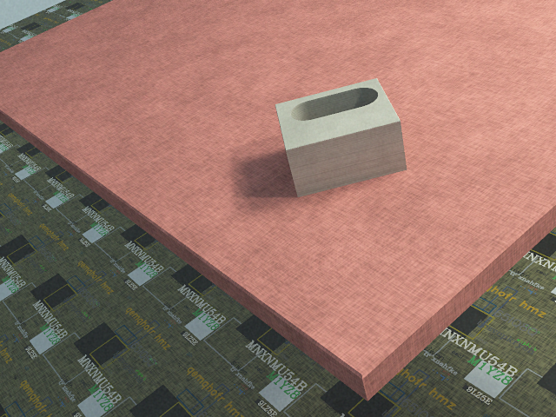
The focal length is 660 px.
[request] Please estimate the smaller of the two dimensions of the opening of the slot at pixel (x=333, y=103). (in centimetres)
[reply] 4.1 centimetres
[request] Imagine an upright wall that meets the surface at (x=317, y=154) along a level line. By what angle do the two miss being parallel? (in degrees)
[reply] 0 deg
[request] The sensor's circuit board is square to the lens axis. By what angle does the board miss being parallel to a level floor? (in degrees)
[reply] 54 deg
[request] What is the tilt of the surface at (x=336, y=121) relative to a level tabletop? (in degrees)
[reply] 0 deg
